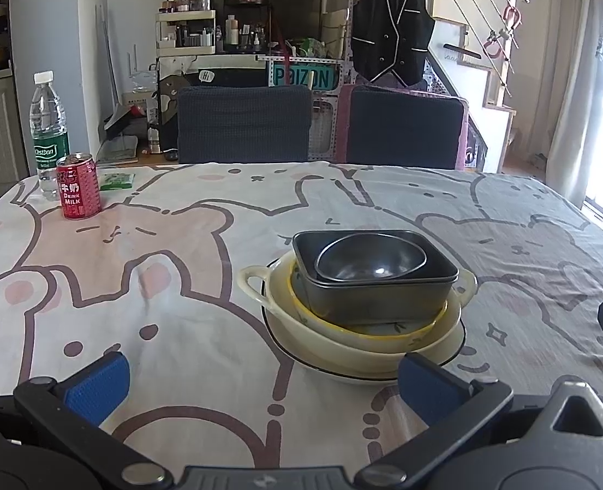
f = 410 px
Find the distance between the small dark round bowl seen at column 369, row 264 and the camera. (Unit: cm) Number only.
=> 38.8
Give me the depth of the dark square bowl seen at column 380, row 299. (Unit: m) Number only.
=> 0.321
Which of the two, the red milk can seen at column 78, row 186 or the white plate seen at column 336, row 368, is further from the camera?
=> red milk can
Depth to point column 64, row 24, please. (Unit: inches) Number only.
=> 65.4
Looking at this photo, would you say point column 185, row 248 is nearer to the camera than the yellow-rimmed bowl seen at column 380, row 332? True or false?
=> False.
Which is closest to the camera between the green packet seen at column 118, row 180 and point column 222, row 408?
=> point column 222, row 408
